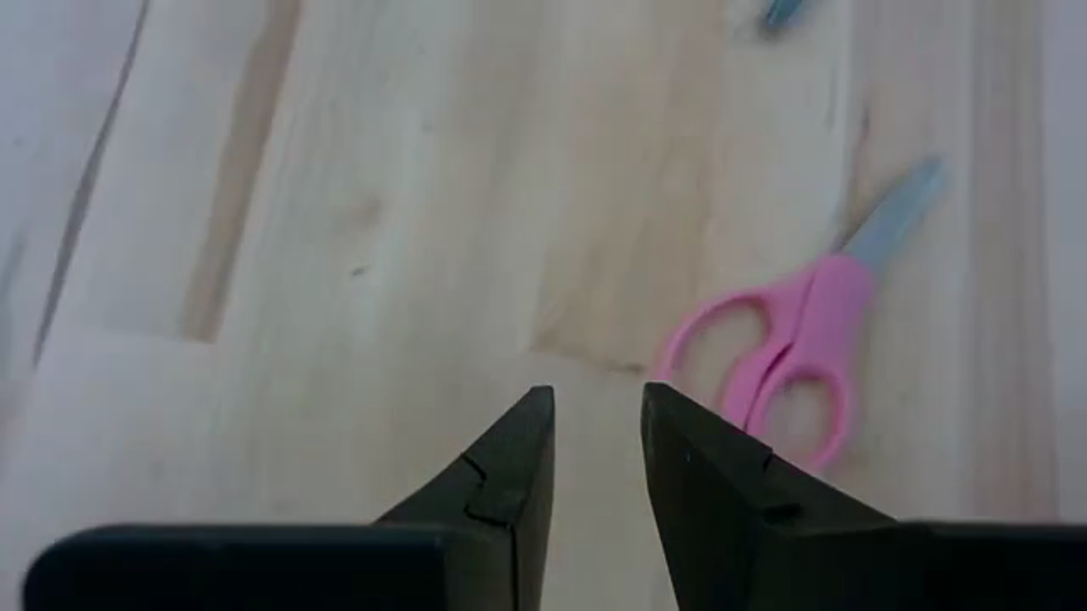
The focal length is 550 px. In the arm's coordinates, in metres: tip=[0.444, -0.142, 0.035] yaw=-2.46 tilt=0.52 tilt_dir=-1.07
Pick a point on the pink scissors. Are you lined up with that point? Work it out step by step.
Pink scissors: at (812, 306)
Where the gripper would land: (568, 404)
Gap right in the image: about 0.072 m
Gap up in the image: about 0.028 m
Image right, in the arm's axes = (cos(yaw), sin(yaw)) = (cos(-2.46), sin(-2.46)) = (-0.777, -0.630)
Image up, in the arm's axes = (-sin(yaw), cos(yaw)) = (0.630, -0.777)
Move = gap right * image right + gap up * image up = 0.072 * (-0.777, -0.630) + 0.028 * (0.630, -0.777) = (-0.038, -0.067) m
New position = tip + move = (0.444, -0.142) + (-0.038, -0.067) = (0.406, -0.209) m
Distance to move = sqrt((-0.038)^2 + (-0.067)^2) = 0.077 m
Lined up (within 0.02 m)? 0.077 >= 0.02, so no
